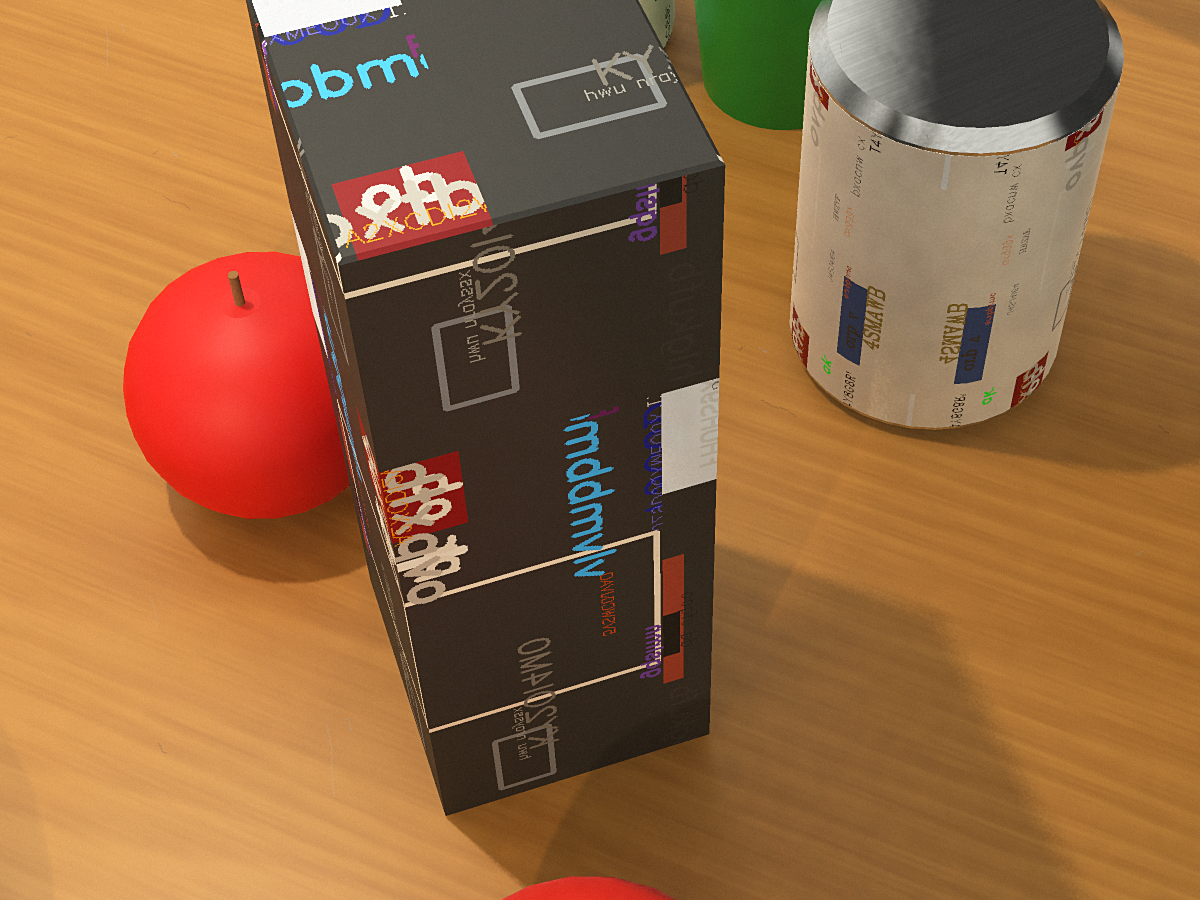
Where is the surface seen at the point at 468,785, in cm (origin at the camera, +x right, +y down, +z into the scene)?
(-3.1, 7.8, 47.1)

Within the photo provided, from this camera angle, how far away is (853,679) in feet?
1.64

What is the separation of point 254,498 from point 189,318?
4.7 centimetres

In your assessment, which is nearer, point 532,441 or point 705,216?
point 705,216

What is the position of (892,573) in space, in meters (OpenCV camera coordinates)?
(0.075, 0.032, 0.517)

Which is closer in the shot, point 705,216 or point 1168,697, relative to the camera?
point 705,216

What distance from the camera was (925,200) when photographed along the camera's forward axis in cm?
47.3

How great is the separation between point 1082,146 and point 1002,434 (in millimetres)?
99

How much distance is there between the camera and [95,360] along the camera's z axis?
0.57 metres

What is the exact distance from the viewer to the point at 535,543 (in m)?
0.40

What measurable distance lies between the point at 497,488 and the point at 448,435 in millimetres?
21

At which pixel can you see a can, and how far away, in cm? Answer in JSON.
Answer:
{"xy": [945, 198], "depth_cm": 47.1}

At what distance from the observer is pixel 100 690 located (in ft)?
1.65

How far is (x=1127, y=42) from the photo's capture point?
635 mm

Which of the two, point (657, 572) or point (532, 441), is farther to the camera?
point (657, 572)

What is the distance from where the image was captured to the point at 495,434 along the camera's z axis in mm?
373

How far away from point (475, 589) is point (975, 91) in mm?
166

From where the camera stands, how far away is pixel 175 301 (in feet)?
1.64
